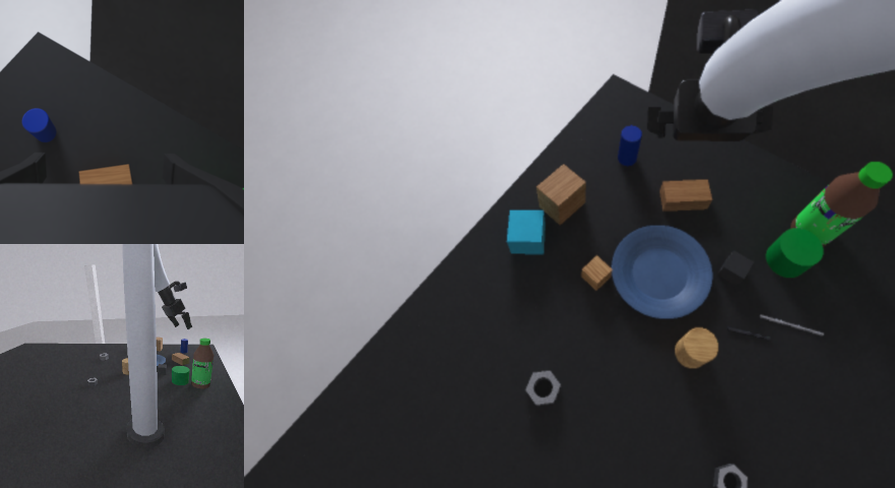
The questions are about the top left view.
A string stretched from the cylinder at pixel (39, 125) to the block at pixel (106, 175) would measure 11.1 cm.
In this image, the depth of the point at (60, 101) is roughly 29.3 cm.
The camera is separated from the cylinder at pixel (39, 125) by 21.5 cm.
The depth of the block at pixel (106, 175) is 24.7 cm.
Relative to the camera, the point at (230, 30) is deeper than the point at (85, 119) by 9.5 cm.
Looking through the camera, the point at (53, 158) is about 26.6 cm away.
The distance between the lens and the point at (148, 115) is 31.7 cm.
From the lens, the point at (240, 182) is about 31.2 cm away.
